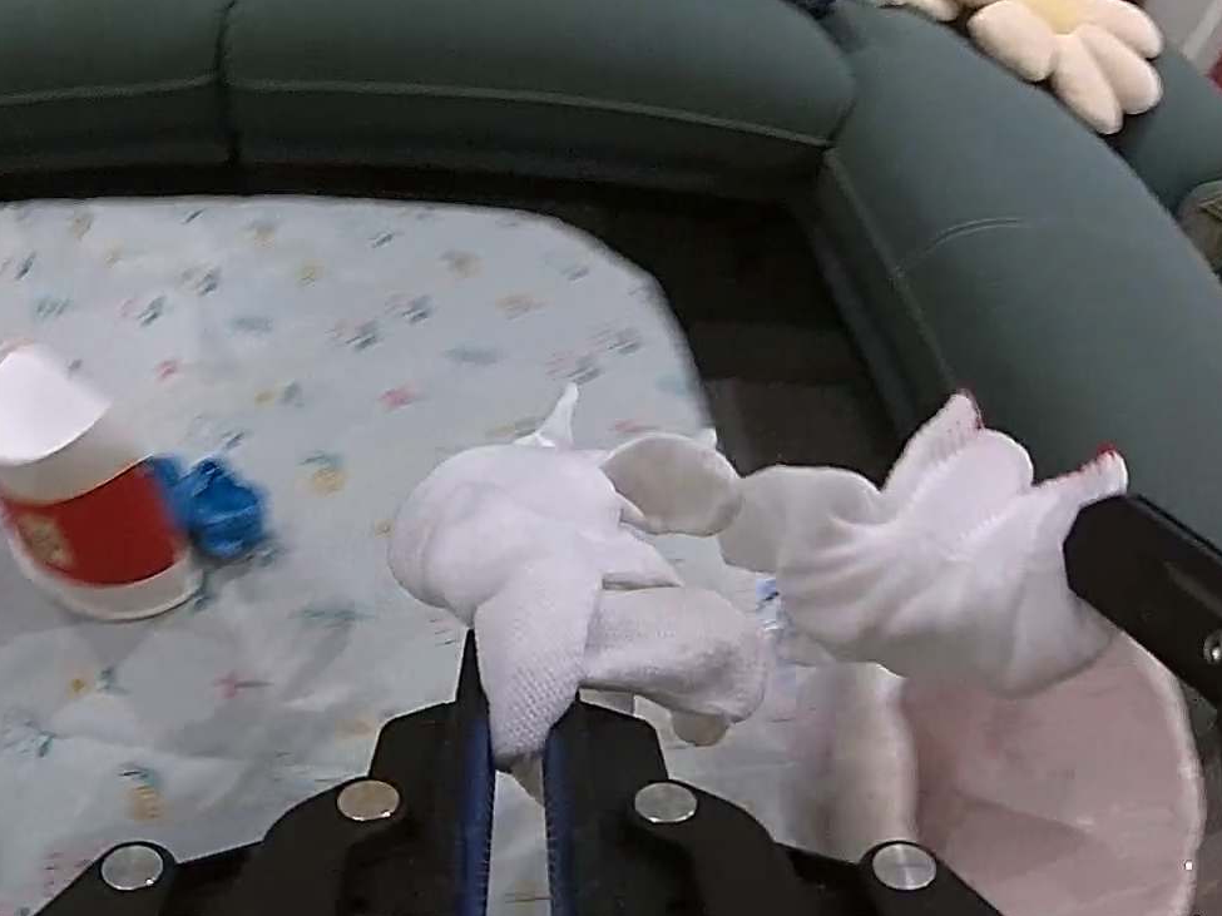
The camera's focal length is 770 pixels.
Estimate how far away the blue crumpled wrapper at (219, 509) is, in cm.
26.4
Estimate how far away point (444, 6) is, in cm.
65.9
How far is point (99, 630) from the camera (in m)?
0.231
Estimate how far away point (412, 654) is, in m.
0.254
